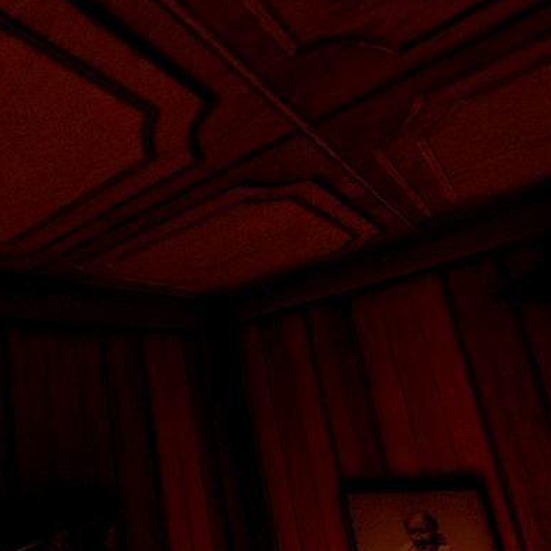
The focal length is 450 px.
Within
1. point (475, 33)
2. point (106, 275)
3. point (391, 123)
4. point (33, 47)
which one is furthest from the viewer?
point (106, 275)

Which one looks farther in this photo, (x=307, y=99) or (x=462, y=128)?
(x=462, y=128)

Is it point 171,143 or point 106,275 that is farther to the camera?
point 106,275

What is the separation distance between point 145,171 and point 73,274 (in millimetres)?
533

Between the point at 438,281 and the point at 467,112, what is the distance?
2.30 feet

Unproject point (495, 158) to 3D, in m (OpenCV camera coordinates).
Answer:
(0.45, -0.24, 1.02)

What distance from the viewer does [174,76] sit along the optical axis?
1.83 ft

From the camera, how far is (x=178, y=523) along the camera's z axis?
4.38ft

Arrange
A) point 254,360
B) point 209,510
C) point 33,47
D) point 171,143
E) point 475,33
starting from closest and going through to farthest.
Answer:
point 33,47 < point 475,33 < point 171,143 < point 209,510 < point 254,360

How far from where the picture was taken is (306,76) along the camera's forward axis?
2.03ft

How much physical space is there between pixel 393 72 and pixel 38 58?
0.46m

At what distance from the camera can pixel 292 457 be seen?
1.56 metres

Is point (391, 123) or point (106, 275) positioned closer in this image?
point (391, 123)

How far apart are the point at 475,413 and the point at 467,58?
1.00 m

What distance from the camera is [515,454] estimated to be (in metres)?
1.27

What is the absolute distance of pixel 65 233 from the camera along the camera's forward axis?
0.90m

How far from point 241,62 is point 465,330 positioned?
108cm

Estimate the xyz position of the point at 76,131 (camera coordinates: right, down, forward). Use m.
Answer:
(-0.28, -0.20, 0.61)

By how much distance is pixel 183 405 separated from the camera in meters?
1.51

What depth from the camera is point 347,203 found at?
1.08 m

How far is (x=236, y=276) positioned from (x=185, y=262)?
0.91ft

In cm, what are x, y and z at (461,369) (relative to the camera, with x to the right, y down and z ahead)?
(53, 28, 136)

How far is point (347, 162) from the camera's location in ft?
2.90
